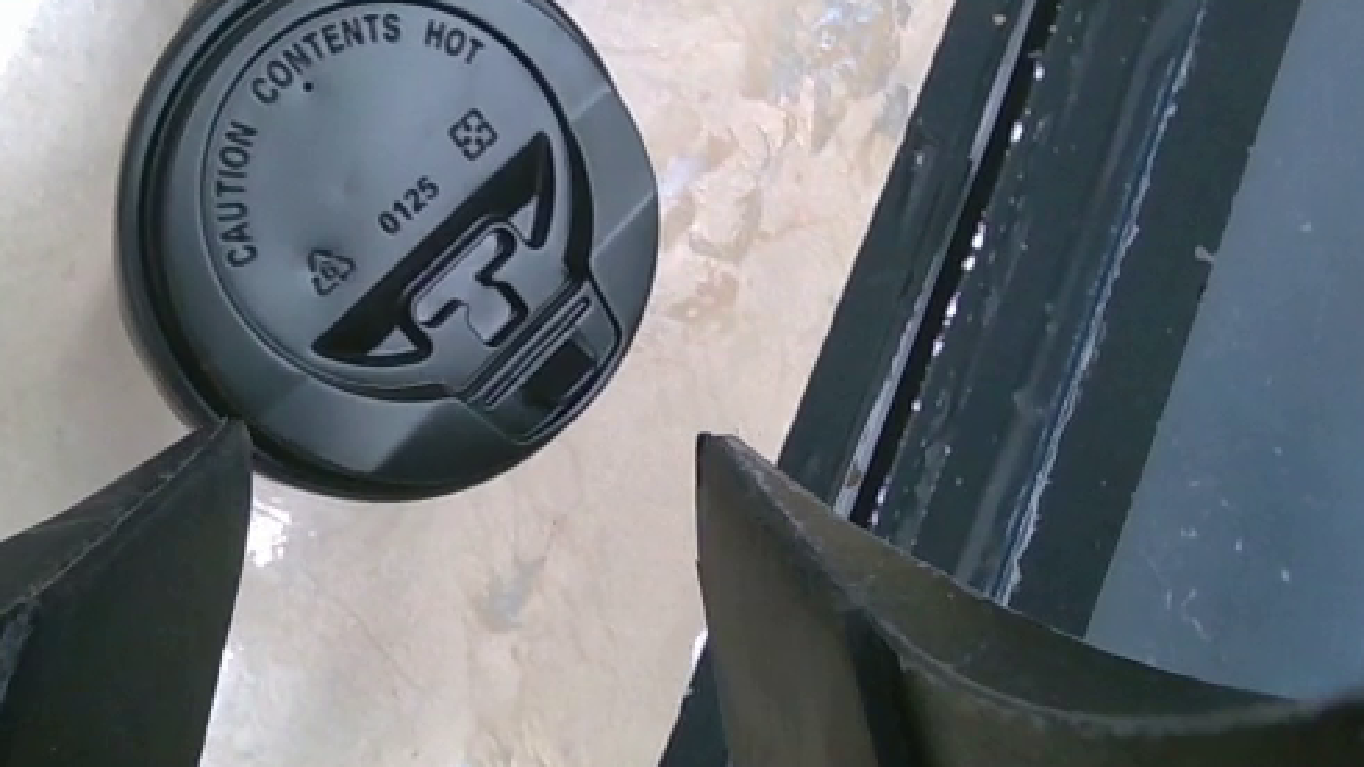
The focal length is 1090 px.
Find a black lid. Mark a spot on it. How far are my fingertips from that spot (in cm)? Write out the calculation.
Where the fingertips would meet: at (469, 457), depth ≈ 14.8 cm
Black lid: at (390, 212), depth ≈ 16.2 cm
Ahead = object depth - fingertip depth = 16.2 - 14.8 = 1.4 cm
Right of the fingertips ≈ -1.3 cm
Down from the fingertips ≈ -3.4 cm
Distance = sqrt(ahead^2 + right^2 + down^2) = sqrt(1.4^2 + (-1.3)^2 + (-3.4)^2) = 3.9 cm
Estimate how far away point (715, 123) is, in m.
0.328
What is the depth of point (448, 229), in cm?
16.5
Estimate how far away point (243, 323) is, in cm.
15.6
